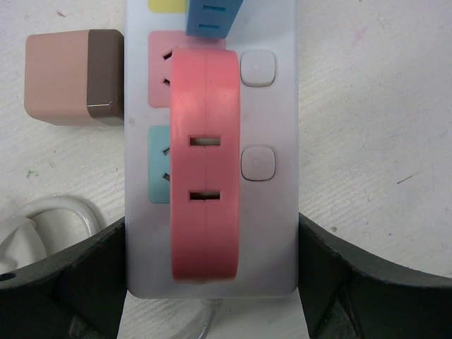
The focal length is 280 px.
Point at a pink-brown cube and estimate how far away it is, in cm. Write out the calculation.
Position in the image: (70, 77)
Opposite edges: (74, 31), (74, 125)
Size in pixels = 125 - 31 = 94 px
Real size ~ 4.1 cm
Distance = focal length * real size / size in pixels = 280 * 4.1 / 94 = 12.2 cm
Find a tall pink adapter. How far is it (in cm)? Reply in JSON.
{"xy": [205, 162], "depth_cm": 8.9}
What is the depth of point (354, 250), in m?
0.092
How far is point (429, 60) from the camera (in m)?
0.141
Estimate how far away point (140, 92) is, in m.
0.112
